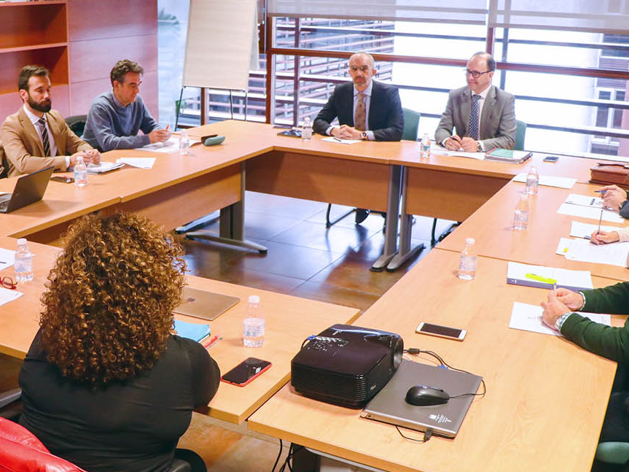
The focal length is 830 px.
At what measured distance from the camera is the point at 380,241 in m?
6.34

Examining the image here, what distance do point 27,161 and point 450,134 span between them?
119 inches

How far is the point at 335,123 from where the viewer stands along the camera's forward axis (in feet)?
23.3

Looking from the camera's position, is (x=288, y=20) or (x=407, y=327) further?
(x=288, y=20)

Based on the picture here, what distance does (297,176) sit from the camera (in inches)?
236

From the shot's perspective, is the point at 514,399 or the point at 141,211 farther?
the point at 141,211

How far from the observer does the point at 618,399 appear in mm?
2850

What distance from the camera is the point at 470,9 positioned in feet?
24.7

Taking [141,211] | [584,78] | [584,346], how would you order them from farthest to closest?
[584,78] → [141,211] → [584,346]

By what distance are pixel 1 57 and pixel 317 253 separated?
3.51 meters

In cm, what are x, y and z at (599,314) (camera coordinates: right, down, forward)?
(101, 28, 303)

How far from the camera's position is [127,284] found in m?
1.96

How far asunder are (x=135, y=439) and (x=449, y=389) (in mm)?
905

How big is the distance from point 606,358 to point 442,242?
124cm

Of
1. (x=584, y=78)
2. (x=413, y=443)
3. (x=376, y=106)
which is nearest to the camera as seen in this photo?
(x=413, y=443)

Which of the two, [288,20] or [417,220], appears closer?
[417,220]

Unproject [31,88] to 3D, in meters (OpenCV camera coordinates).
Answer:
(-1.65, -0.86, 4.73)

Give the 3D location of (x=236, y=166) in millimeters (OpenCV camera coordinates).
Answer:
(-560, -496, 5908)

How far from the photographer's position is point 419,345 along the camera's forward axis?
2.70 meters

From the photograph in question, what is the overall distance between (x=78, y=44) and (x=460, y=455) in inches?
260

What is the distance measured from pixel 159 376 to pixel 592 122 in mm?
6455

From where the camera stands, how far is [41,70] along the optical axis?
476 centimetres

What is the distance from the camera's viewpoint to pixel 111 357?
6.25ft
